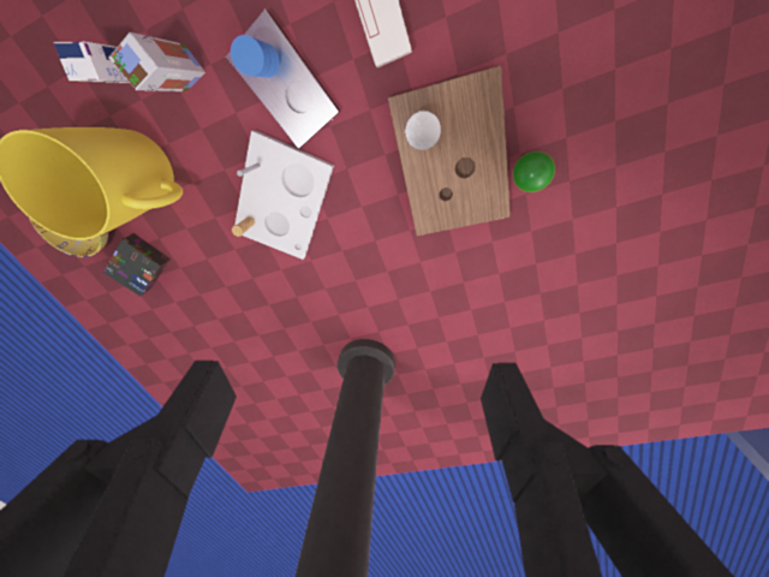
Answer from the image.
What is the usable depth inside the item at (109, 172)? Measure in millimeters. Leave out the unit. 104
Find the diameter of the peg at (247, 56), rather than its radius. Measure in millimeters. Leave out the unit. 28
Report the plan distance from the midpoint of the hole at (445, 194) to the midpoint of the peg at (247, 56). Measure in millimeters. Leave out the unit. 220
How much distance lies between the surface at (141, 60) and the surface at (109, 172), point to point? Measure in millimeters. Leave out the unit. 101
